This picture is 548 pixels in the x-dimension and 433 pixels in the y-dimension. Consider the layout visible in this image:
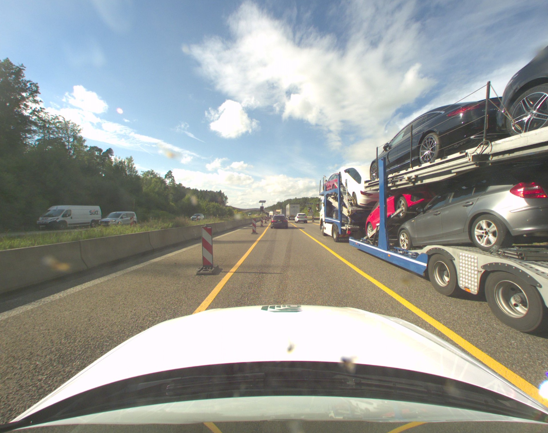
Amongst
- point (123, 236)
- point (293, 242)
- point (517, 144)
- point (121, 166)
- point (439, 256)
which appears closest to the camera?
point (517, 144)

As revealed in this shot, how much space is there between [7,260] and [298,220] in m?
36.4

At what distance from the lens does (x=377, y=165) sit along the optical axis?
304 inches

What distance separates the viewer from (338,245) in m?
11.9

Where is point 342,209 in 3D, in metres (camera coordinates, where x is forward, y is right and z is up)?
(11.85, 3.35, 0.33)

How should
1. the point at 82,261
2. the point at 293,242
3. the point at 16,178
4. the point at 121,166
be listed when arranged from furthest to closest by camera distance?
the point at 121,166
the point at 16,178
the point at 293,242
the point at 82,261

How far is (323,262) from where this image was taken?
7.56 m

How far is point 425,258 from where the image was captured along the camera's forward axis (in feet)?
16.9

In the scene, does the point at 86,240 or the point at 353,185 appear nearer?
the point at 86,240

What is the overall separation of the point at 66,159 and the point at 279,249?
3547 cm

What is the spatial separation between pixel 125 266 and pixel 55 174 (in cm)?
3208

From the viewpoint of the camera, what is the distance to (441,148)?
16.2 feet

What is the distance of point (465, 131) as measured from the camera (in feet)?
14.4

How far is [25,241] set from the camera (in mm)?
5922

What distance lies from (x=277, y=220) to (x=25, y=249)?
20397mm

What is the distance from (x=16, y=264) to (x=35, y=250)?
52 cm

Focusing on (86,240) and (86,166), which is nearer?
(86,240)

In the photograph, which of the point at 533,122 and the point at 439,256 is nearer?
the point at 533,122

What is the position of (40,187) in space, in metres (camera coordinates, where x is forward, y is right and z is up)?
(28.14, -26.39, 3.23)

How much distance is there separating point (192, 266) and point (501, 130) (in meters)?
7.02

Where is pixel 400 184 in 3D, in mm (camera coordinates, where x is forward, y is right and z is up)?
(6392, 3359, 842)

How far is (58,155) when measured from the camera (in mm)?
30811

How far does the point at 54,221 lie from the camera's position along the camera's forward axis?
23.4 metres
